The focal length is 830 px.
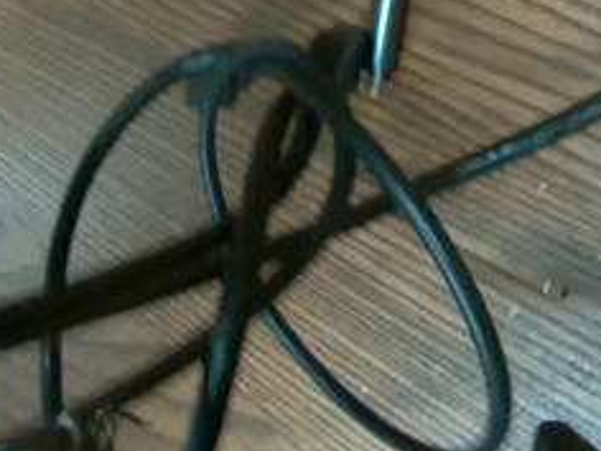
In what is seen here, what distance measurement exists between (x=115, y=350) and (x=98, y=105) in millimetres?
85

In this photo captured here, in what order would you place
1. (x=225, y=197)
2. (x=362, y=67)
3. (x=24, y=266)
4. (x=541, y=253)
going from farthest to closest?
(x=24, y=266) → (x=225, y=197) → (x=362, y=67) → (x=541, y=253)

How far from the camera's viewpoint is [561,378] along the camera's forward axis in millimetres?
193

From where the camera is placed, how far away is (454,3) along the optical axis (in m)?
0.19

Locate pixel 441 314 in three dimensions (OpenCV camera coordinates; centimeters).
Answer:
(3.6, 2.2, 21.0)

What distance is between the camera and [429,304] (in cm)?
21.2

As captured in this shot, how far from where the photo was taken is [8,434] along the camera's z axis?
1.136ft

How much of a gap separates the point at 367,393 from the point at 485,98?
0.288ft

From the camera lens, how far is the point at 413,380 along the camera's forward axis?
0.22 metres

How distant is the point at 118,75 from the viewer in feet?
0.89

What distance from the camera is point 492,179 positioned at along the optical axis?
195 millimetres

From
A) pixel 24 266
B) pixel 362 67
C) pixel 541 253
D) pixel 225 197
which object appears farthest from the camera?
pixel 24 266

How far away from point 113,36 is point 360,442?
0.15 m

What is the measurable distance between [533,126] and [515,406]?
68 millimetres

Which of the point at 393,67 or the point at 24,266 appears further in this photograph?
the point at 24,266

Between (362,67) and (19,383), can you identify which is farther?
(19,383)

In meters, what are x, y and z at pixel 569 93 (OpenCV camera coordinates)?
(0.060, -0.030, 0.180)

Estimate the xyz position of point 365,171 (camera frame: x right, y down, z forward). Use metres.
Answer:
(0.017, -0.014, 0.216)

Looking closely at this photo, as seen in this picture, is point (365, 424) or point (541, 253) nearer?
point (541, 253)

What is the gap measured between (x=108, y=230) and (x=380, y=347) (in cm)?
11.2

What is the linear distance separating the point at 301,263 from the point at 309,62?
0.06 m

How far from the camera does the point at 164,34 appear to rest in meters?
0.26

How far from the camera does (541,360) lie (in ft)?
0.64
